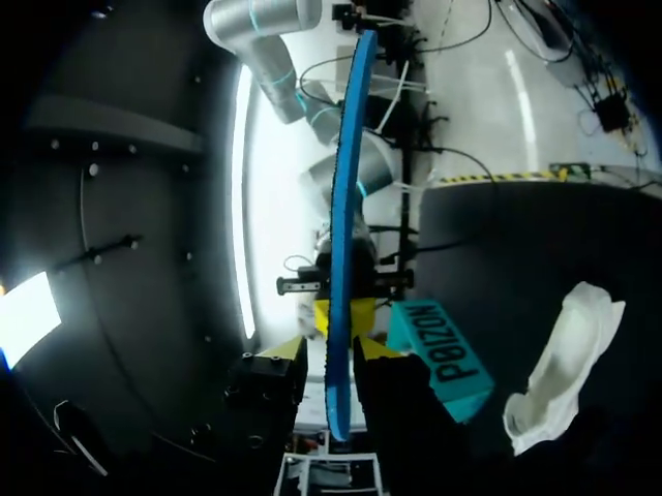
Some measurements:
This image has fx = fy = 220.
Operator: Order the teal shoebox seen at (440, 346) and pixel (260, 242) by distance to the camera: which is closest?
Robot: teal shoebox seen at (440, 346)
Operator: Kindly provide the distance between pixel (490, 147) and the teal shoebox seen at (440, 346). I need it in m. Leave out the unit.
Robot: 1.50
Operator: Any idea how far pixel (504, 190) is from pixel (177, 397), in m? Leave out the unit.
Robot: 3.81
Operator: Distance of pixel (173, 195) from the lens, in m? Leave out the unit.
Robot: 2.31
Operator: Estimate how far from the lens pixel (504, 190) is. I need it in m. Leave out the unit.
Robot: 0.34
Operator: What distance separates pixel (260, 242) from pixel (182, 296), in m? Leave out the unit.
Robot: 1.47
